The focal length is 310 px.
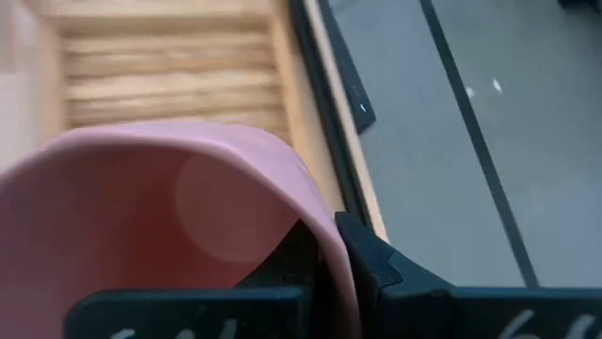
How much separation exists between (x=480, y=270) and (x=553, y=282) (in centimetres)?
34.3

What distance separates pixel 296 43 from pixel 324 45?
1.36 inches

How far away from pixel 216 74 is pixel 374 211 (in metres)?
0.232

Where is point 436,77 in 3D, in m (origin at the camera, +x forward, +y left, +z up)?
(1.353, -0.618, 0.413)

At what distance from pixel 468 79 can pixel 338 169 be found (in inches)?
52.87

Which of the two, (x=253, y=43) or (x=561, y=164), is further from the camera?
(x=561, y=164)

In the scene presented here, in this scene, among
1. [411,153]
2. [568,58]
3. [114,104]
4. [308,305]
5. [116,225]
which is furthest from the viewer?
[568,58]

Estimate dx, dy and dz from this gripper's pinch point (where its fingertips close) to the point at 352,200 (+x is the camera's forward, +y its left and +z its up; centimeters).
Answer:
(22.1, -4.8, -1.3)

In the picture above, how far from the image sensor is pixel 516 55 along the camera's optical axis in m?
1.467

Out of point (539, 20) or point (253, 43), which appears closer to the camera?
point (253, 43)

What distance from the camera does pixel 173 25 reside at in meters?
0.349

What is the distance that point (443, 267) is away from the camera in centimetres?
116.1

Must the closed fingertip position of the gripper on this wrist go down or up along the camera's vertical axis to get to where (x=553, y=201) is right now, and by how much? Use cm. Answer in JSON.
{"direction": "down", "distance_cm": 11.3}

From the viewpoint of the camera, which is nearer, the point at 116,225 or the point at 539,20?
the point at 116,225

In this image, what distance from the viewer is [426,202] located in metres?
1.209

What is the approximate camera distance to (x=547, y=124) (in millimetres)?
1405

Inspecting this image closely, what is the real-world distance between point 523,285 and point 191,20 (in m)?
1.470

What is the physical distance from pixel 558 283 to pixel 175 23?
1.628 metres

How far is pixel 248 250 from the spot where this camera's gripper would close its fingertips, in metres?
0.055

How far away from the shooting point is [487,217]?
1245 mm

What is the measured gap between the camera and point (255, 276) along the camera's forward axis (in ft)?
0.207

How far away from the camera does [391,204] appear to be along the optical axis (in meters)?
1.180

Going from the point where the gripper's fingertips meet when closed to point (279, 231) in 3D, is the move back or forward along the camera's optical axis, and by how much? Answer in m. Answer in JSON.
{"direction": "forward", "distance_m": 0.034}

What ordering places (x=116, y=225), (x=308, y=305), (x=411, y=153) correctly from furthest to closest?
(x=411, y=153) → (x=116, y=225) → (x=308, y=305)

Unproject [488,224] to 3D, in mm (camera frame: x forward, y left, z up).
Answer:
(1239, -778, -219)

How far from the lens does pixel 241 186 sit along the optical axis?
0.142 meters

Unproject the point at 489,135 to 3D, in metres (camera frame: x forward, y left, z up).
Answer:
(1.334, -0.842, 0.156)
